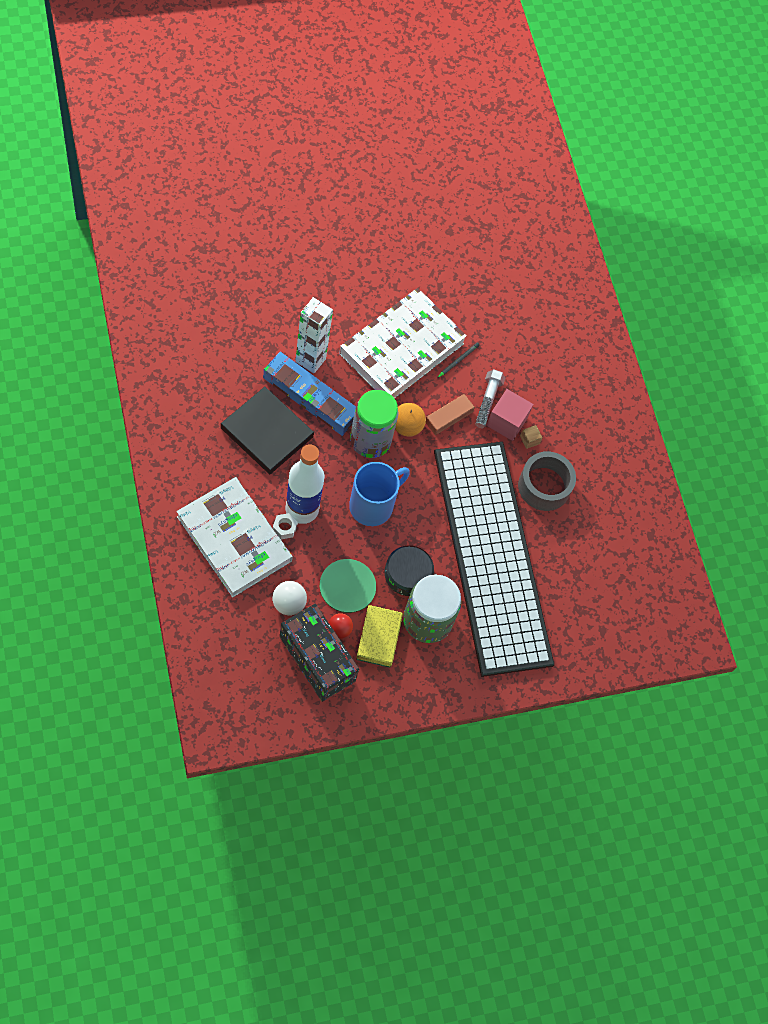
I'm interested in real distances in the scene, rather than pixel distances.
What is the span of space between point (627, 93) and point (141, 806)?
2.35m

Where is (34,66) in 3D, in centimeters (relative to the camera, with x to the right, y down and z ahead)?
(-93.1, -118.7, 396.1)

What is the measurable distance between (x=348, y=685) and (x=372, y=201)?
993 millimetres

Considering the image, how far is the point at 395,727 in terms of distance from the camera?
8.256 ft

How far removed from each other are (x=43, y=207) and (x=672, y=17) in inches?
73.77

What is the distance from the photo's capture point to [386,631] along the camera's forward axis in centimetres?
255.5

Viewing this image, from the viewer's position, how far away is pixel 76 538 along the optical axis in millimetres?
3448

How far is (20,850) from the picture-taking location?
10.362ft

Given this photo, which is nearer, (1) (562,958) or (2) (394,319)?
(2) (394,319)

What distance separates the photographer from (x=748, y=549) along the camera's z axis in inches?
142.55

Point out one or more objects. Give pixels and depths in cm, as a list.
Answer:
- book (234, 536): 259.5 cm
- ball (289, 598): 252.7 cm

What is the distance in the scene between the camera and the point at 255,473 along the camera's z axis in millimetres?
2675

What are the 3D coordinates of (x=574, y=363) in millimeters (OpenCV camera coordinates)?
(363, -283, 2835)

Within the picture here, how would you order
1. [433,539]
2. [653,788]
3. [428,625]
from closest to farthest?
1. [428,625]
2. [433,539]
3. [653,788]

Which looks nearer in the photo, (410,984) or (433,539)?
(433,539)

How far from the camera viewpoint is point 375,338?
2.77 m

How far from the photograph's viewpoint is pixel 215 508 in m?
2.61

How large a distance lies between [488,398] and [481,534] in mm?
270
